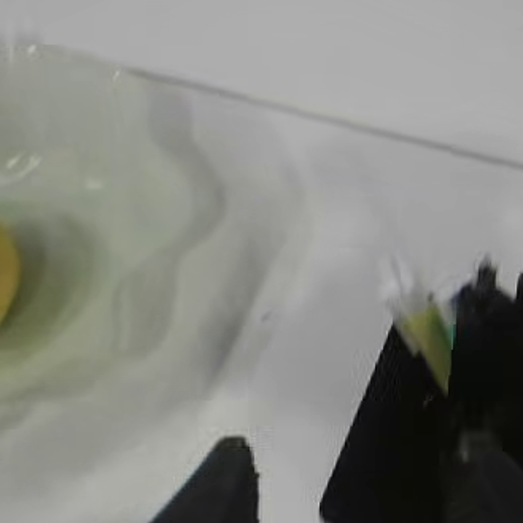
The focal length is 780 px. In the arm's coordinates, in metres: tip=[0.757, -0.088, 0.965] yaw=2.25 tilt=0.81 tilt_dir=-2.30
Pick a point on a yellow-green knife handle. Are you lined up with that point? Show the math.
Yellow-green knife handle: at (425, 333)
Going straight down, the gripper lands at: (396, 512)
Gap right in the picture ≈ 0.011 m
Gap up in the picture ≈ 0.045 m
Picture right, in the arm's axes = (cos(yaw), sin(yaw)) = (cos(2.25), sin(2.25)) = (-0.628, 0.778)
Picture up, in the arm's axes = (-sin(yaw), cos(yaw)) = (-0.778, -0.628)
Move = gap right · picture right + gap up · picture up = 0.011 · (-0.628, 0.778) + 0.045 · (-0.778, -0.628) = (-0.042, -0.020) m
New position = tip + move = (0.757, -0.088) + (-0.042, -0.020) = (0.715, -0.108) m
Length of the move = √((-0.042)² + (-0.020)²) = 0.047 m
Lined up (within 0.02 m)? 0.047 ≥ 0.02, so no
